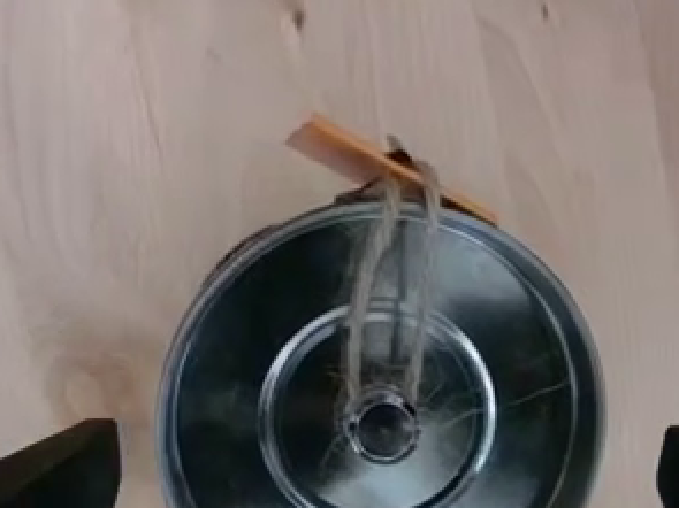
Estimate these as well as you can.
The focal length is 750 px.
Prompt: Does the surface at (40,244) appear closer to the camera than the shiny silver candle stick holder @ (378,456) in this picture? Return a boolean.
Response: false

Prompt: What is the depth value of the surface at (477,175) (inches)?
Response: 8.6 in

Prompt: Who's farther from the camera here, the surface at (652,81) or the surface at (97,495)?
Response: the surface at (652,81)

